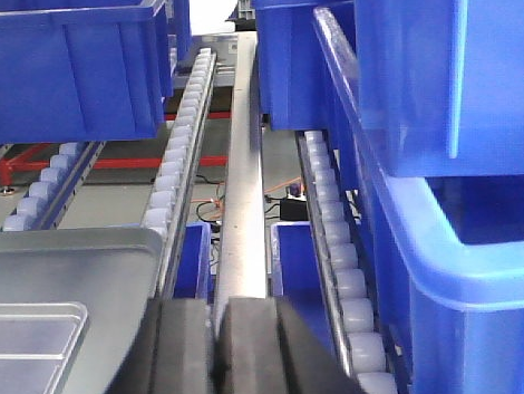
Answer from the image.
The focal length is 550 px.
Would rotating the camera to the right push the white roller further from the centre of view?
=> no
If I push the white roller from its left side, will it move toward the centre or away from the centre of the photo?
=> away from the centre
